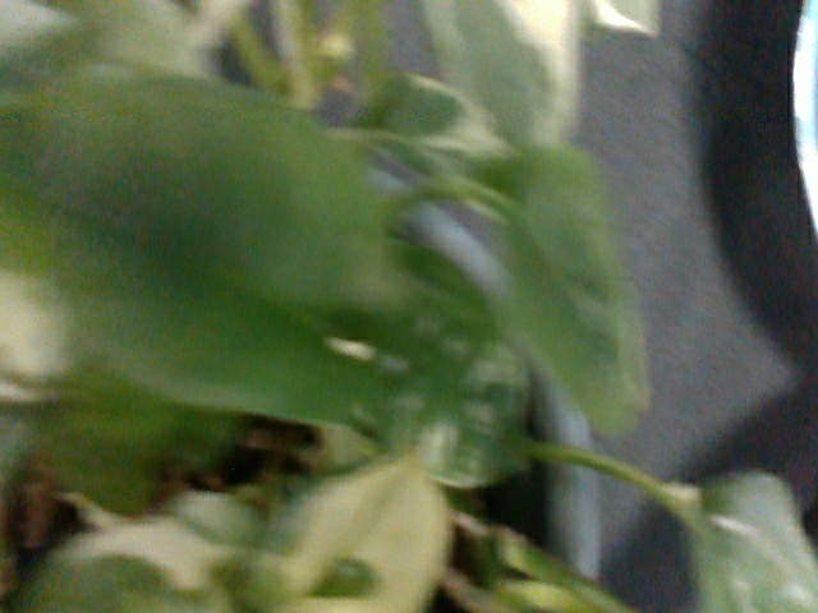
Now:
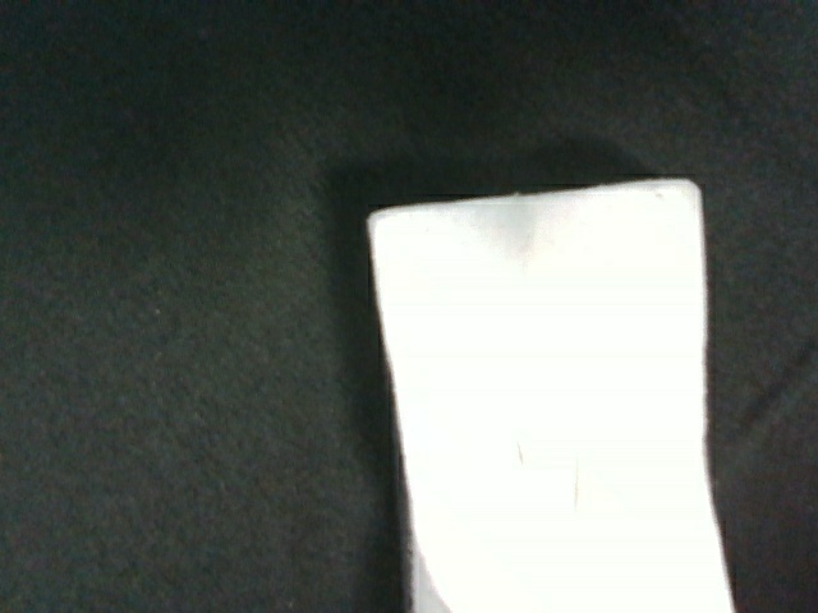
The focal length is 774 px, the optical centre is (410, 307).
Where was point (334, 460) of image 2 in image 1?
out of view
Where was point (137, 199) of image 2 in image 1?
out of view
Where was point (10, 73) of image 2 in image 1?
out of view
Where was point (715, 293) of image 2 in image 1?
out of view
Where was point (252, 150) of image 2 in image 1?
out of view
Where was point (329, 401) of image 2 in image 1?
out of view
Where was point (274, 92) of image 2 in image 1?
out of view
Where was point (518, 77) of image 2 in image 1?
out of view
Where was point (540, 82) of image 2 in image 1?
out of view
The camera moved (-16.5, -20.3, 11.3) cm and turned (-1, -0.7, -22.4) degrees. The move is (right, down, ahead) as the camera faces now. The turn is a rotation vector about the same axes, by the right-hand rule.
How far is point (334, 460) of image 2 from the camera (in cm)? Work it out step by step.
Match in image 1: out of view, so can't triangulate
Estimated depth ≈ 15.0 cm
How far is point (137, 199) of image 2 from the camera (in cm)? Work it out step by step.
Match in image 1: out of view, so can't triangulate
Estimated depth ≈ 15.2 cm
